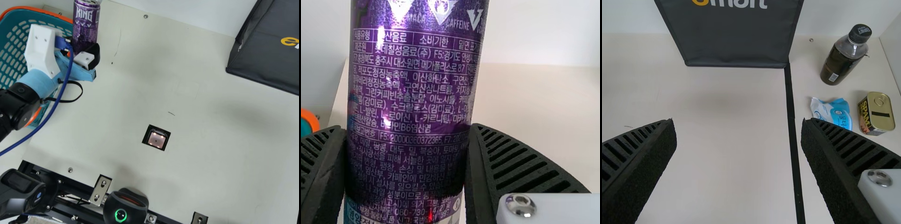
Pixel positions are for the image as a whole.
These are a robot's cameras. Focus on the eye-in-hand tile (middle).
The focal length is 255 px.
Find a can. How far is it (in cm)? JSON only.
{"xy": [411, 88], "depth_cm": 9.0}
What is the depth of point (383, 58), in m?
0.089
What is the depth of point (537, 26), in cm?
38.5
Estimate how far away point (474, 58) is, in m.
0.098
